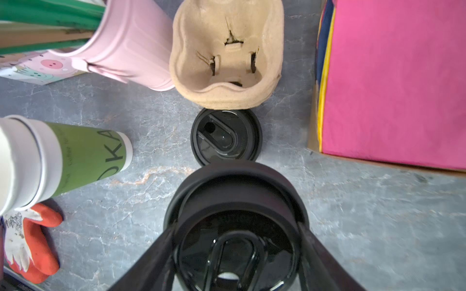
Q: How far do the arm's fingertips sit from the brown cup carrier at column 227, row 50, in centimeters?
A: Around 17.3 cm, I'd say.
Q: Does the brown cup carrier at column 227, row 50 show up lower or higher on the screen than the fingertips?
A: The brown cup carrier at column 227, row 50 is higher in the photo.
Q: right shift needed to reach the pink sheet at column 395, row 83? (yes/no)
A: yes
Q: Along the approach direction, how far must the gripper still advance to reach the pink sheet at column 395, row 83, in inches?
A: Looks like 3.0 in.
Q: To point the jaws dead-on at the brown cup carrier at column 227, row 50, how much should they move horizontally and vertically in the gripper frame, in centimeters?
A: Move the gripper 1.0 cm left and 9.1 cm up.
